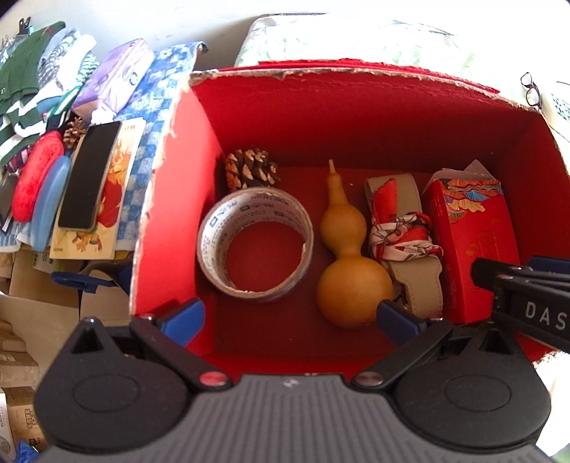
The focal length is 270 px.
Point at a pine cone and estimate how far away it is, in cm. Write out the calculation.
Location: (251, 171)
Edges: (224, 172), (276, 164)
Apparent size = √((276 − 224)² + (172 − 164)²) = 53 px
Actual size ≈ 4.6 cm
Distance = focal length × actual size ÷ apparent size = 270 × 4.6 ÷ 53 = 23.4 cm
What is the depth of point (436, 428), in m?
0.038
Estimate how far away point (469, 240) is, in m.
0.193
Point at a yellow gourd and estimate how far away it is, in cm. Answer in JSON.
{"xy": [347, 256], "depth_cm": 19.6}
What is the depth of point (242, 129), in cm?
20.7
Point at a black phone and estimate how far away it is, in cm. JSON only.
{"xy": [91, 177], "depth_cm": 28.0}
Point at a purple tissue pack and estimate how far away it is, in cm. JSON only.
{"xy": [114, 78], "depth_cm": 29.6}
